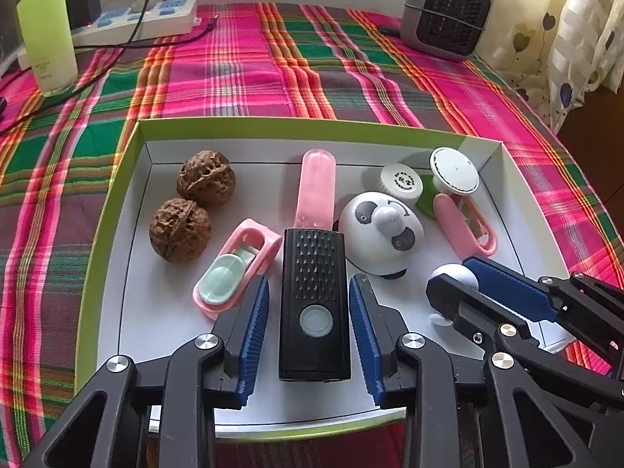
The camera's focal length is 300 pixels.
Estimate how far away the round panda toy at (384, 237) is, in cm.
15.2
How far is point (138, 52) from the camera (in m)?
0.25
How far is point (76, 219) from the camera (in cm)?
13.9
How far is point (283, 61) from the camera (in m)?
0.26
